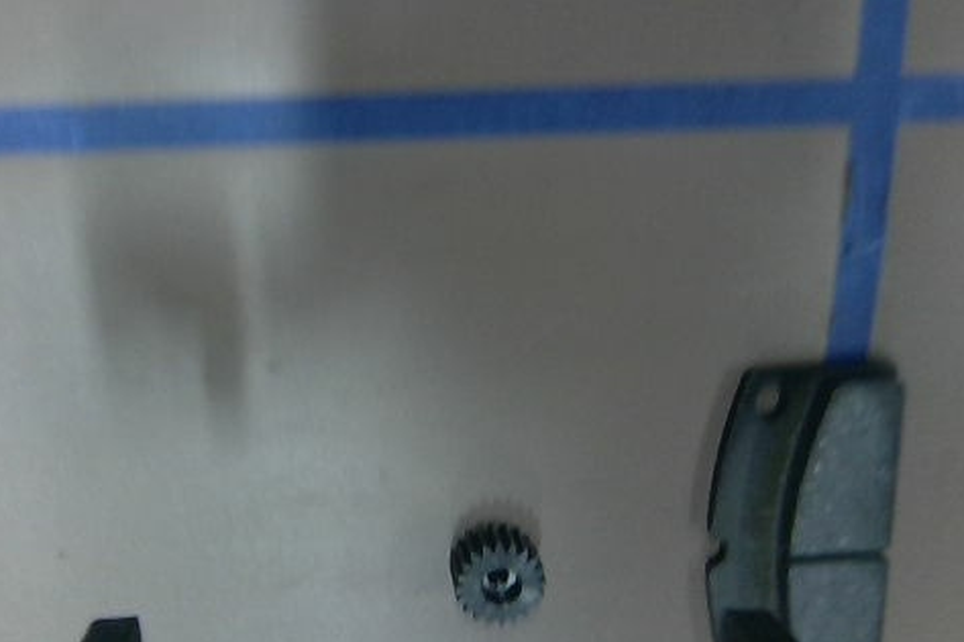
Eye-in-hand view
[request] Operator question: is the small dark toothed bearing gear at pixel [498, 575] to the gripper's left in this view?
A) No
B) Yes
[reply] A)
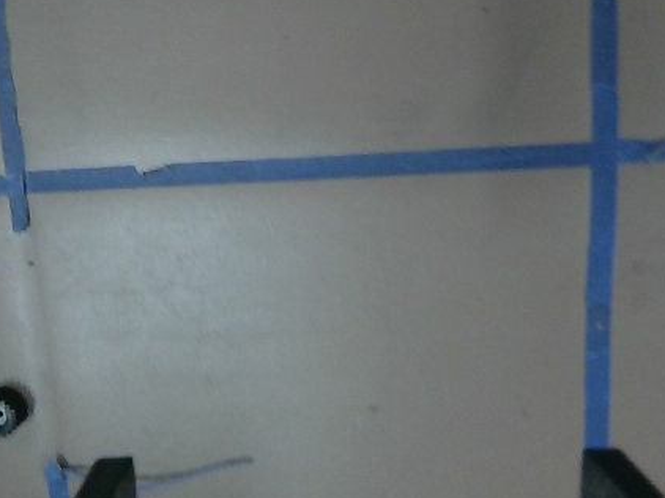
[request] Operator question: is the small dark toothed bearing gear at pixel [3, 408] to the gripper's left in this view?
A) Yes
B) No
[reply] A)
